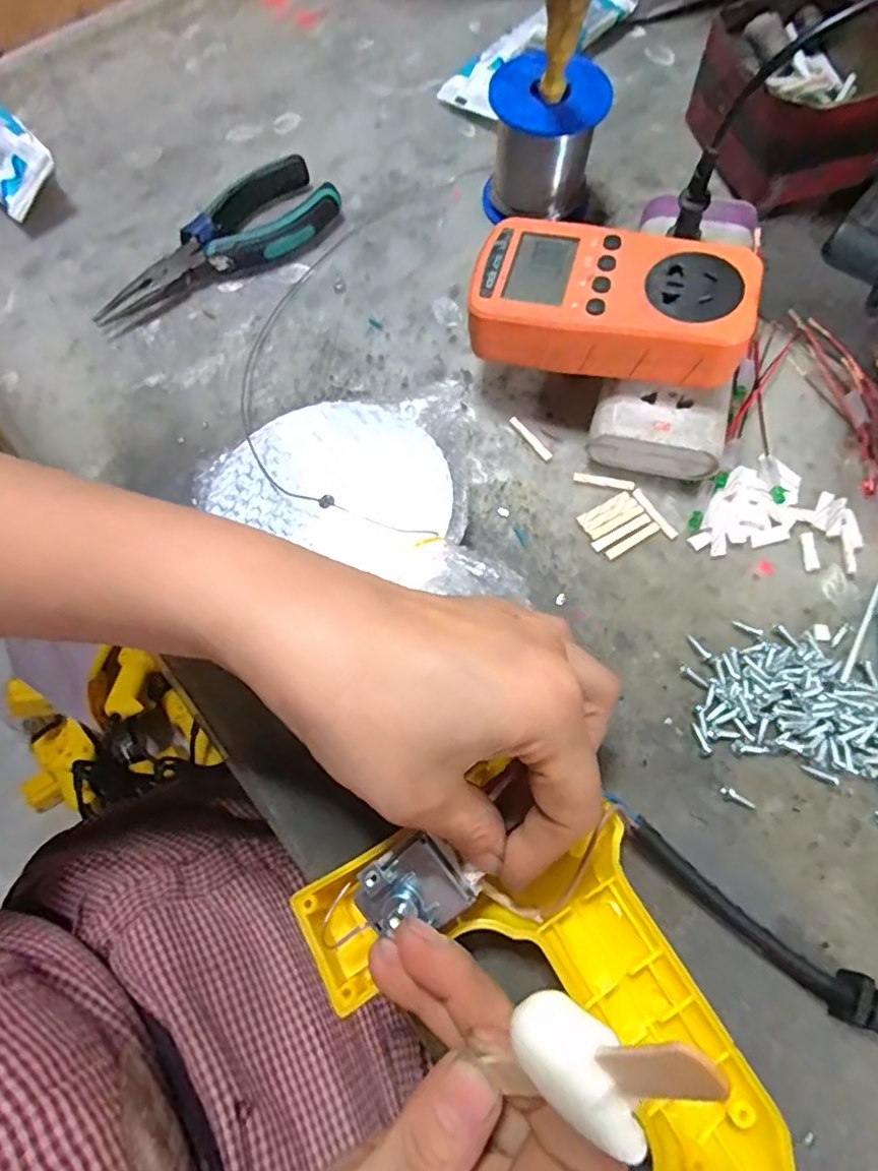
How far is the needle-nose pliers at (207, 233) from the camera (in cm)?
35.2
